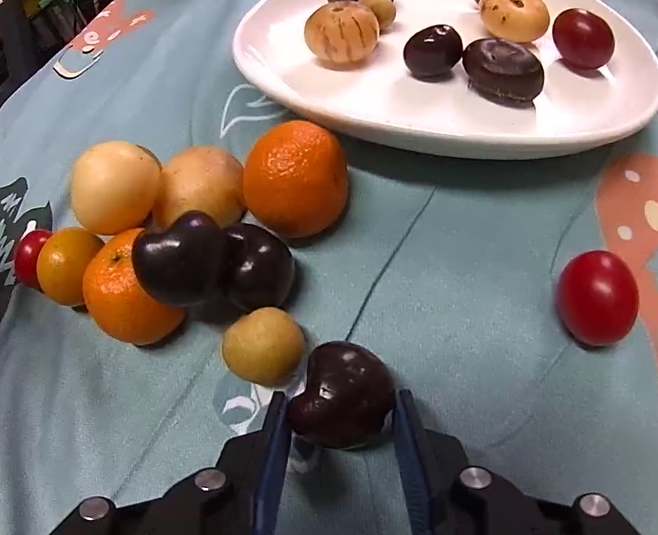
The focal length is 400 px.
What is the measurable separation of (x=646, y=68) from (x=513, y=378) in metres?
0.194

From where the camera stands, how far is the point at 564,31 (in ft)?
0.564

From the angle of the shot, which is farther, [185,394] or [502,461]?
[185,394]

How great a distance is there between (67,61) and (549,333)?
47.7cm

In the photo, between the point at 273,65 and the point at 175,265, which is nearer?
the point at 175,265

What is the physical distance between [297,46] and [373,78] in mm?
66

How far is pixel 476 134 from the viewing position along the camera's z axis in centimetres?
12.8

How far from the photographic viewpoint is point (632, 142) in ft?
0.529

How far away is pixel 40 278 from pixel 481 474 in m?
0.188

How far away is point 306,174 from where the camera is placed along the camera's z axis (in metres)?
0.137

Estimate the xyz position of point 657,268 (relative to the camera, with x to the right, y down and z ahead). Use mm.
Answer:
(136, -3, 126)

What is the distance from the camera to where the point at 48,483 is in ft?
0.412

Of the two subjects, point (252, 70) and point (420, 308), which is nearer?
point (420, 308)

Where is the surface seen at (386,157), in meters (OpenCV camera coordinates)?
(0.026, -0.050, 0.176)

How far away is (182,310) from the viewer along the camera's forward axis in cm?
14.6

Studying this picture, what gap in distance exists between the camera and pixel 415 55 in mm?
184

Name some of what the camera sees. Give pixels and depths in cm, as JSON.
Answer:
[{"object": "small yellow fruit", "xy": [263, 346], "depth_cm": 12.2}, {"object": "dark plum", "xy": [342, 394], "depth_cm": 11.0}, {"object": "white oval plate", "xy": [611, 116], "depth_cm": 15.6}]

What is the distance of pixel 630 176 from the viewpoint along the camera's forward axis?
0.492 ft
